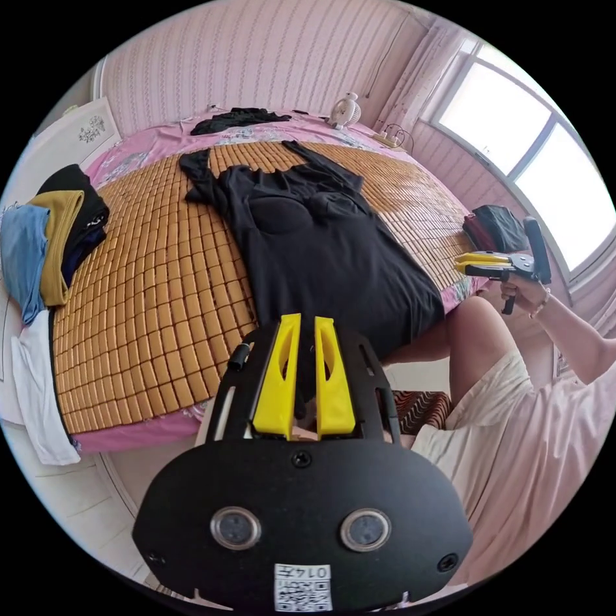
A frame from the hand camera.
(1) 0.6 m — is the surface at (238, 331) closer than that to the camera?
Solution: Yes.
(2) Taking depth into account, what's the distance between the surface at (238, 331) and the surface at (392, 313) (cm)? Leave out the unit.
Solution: 34.5
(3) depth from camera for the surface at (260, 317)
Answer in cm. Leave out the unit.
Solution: 33.1
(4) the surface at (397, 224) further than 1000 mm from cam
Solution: No.
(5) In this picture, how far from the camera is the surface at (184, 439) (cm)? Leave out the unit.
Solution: 24.5
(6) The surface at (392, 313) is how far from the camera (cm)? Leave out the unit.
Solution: 41.4
